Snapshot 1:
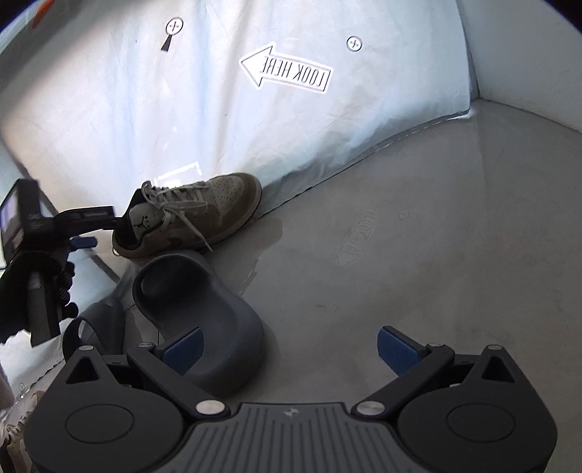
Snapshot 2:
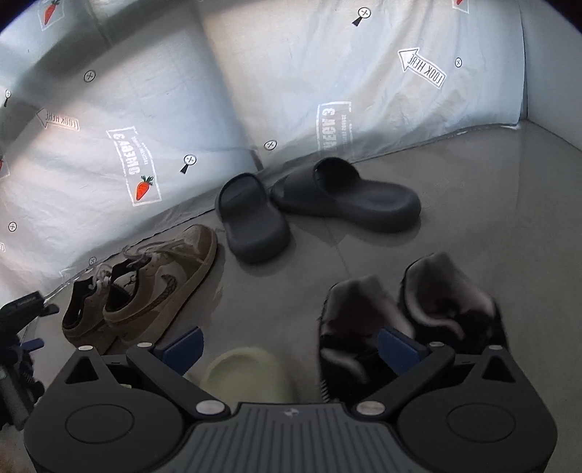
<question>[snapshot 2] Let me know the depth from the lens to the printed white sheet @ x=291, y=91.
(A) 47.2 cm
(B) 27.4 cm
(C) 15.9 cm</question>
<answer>A</answer>
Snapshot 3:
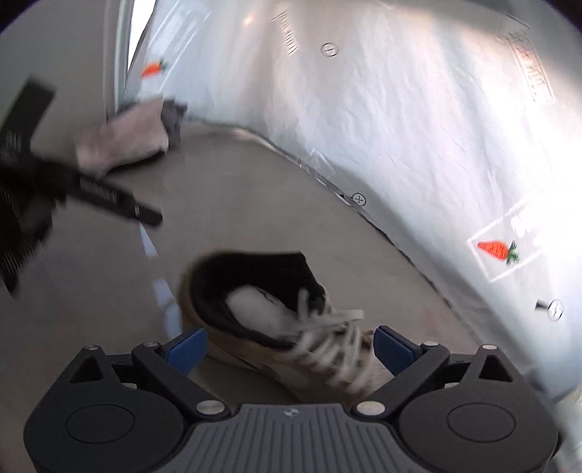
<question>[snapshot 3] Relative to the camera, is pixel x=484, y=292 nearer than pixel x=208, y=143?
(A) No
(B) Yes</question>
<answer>B</answer>
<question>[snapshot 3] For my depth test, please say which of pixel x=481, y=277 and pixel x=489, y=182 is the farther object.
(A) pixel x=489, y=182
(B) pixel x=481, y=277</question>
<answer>B</answer>
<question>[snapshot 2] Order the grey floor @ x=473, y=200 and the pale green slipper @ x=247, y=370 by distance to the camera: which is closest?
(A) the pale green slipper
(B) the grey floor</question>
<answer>A</answer>
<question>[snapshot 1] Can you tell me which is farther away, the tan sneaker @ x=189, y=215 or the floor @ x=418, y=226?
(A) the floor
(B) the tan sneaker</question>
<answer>B</answer>
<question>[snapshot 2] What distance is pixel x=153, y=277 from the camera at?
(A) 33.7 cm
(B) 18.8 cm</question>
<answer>A</answer>
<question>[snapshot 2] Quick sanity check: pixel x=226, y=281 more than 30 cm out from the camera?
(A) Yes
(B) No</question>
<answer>A</answer>
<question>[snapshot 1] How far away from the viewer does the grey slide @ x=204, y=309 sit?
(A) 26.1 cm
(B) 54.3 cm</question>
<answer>A</answer>
